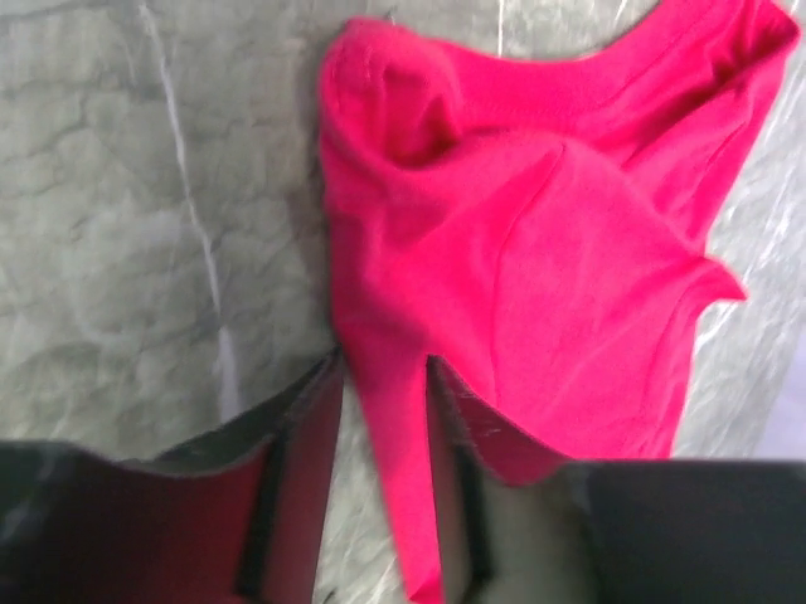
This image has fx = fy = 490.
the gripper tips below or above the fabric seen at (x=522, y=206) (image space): below
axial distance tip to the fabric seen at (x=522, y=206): 0.050 metres
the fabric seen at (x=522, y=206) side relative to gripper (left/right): right
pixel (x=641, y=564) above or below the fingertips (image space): below
